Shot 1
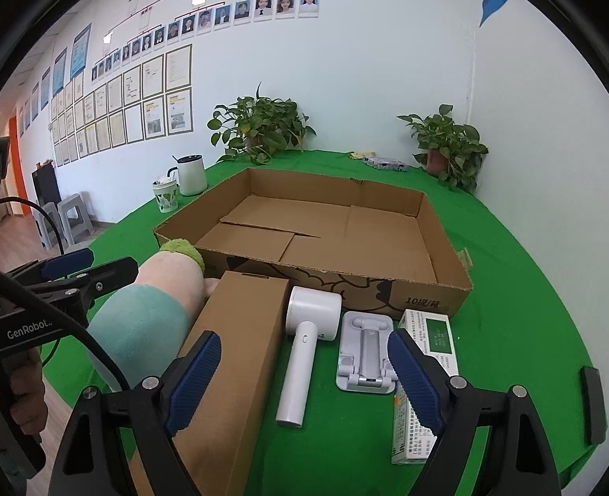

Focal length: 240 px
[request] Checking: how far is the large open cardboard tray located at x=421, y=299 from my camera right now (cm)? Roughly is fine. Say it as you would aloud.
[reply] twenty-eight centimetres
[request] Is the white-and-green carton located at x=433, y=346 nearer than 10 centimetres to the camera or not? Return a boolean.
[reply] false
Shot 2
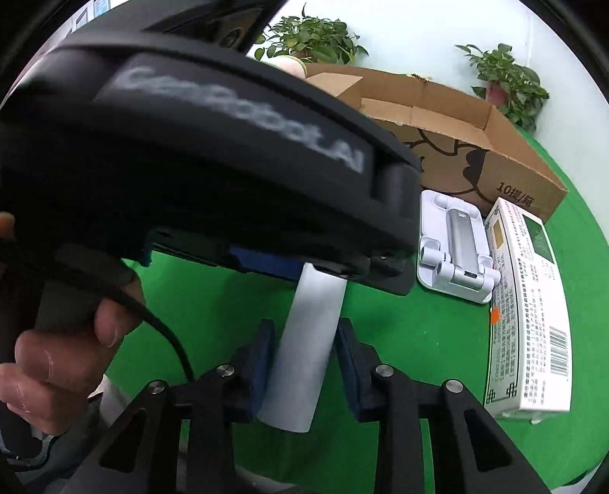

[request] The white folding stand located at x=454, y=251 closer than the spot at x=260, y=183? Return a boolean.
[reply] false
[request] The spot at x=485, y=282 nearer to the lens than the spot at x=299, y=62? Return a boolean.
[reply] true
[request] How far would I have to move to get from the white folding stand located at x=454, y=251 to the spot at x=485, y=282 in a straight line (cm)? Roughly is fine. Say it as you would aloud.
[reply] three centimetres
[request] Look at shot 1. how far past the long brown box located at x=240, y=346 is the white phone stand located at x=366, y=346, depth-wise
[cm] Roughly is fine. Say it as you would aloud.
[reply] three centimetres
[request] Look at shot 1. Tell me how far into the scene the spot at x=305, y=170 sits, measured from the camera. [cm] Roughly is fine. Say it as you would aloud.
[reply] ninety-four centimetres
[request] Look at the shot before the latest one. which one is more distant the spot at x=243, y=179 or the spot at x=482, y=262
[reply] the spot at x=243, y=179
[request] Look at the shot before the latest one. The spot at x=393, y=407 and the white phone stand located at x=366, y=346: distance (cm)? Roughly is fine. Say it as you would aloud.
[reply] eight centimetres
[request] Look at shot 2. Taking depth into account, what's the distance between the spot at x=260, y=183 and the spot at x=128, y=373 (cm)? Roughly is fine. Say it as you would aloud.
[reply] eighteen centimetres
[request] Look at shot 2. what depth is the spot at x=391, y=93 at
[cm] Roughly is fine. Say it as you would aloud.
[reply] forty-two centimetres
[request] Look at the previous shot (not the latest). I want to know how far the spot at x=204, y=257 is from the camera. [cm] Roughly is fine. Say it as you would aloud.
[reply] thirty-one centimetres
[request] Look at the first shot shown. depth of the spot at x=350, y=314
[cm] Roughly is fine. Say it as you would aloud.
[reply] twenty-eight centimetres
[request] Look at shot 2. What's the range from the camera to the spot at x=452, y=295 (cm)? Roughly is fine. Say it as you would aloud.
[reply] fifteen centimetres
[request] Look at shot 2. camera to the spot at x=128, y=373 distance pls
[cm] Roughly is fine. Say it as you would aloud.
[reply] twelve centimetres
